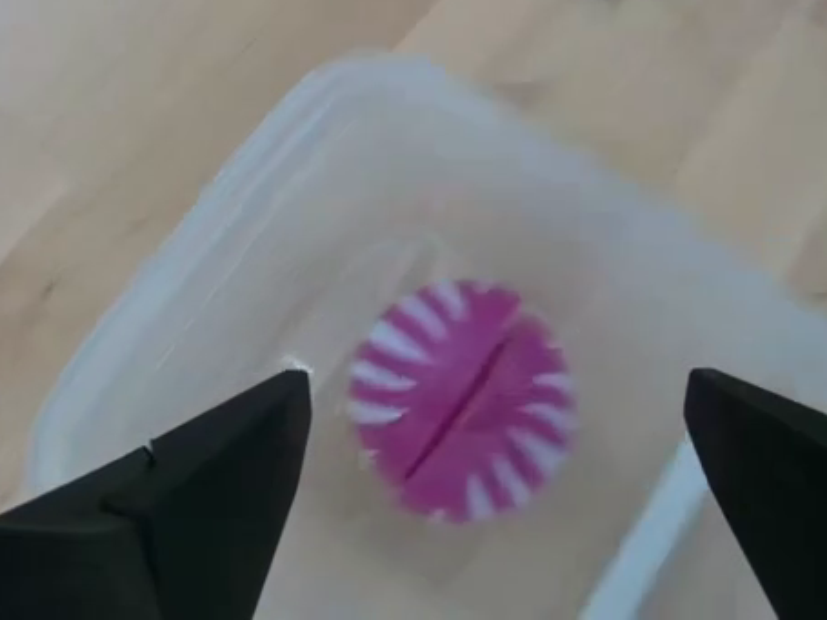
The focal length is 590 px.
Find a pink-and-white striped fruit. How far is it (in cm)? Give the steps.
Location: (462, 426)
Opposite edges: (397, 304), (527, 499)
Apparent size = sqrt((527 - 397)^2 + (499 - 304)^2) = 234 px
True size ≈ 5.3 cm
Depth = focal length * true size / apparent size = 590 * 5.3 / 234 = 13.4 cm
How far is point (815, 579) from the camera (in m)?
0.075
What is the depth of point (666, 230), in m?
0.182
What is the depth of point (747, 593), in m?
0.164
